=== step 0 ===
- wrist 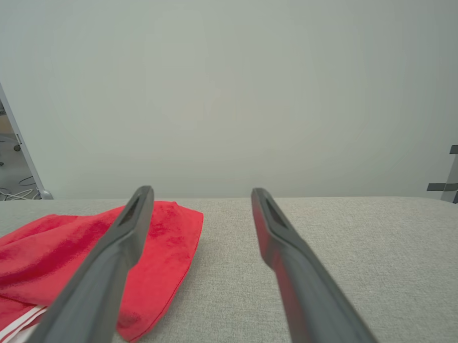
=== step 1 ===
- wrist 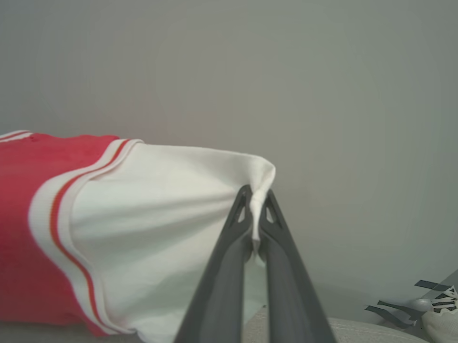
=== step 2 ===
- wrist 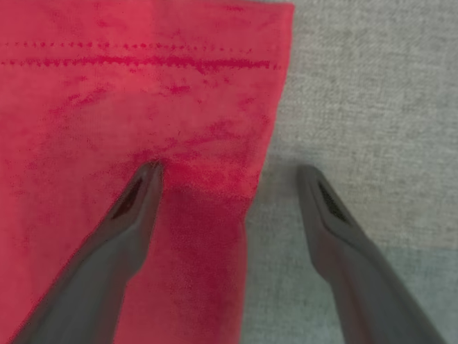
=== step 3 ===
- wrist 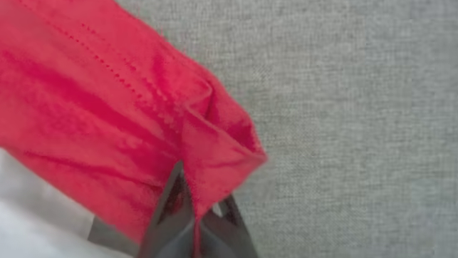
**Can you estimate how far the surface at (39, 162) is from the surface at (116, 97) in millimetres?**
The surface at (116, 97) and the surface at (39, 162) are 34 mm apart.

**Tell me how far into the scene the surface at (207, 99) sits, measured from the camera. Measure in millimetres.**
The depth at the surface at (207, 99) is 110 mm.

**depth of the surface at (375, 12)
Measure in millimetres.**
By my estimate, the surface at (375, 12) is 128 mm from the camera.

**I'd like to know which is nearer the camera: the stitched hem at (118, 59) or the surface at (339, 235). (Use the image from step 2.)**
Of the stitched hem at (118, 59) and the surface at (339, 235), nearest the camera position is the surface at (339, 235).

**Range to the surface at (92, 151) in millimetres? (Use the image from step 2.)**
The surface at (92, 151) appears at a camera distance of 114 mm.

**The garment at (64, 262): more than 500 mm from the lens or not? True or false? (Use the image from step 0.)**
false

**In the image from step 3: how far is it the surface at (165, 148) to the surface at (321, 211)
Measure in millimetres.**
The real-world distance between the surface at (165, 148) and the surface at (321, 211) is approximately 64 mm.

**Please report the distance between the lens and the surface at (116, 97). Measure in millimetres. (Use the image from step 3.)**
By my estimate, the surface at (116, 97) is 108 mm from the camera.

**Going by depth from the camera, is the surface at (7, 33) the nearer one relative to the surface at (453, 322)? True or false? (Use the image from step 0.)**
false

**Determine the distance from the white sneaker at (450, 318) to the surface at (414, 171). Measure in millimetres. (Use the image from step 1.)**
distance from the white sneaker at (450, 318) to the surface at (414, 171) is roughly 483 mm

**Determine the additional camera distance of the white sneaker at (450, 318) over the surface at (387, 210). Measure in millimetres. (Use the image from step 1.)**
From the camera, the white sneaker at (450, 318) is more distant than the surface at (387, 210) by 164 mm.

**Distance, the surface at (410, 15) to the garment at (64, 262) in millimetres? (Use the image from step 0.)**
Straight-line distance, the surface at (410, 15) to the garment at (64, 262): 708 mm.

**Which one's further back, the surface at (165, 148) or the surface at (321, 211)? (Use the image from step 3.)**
Of the pair the surface at (165, 148) and the surface at (321, 211), the one farther out is the surface at (321, 211).

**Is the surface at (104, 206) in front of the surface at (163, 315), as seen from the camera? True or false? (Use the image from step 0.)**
false

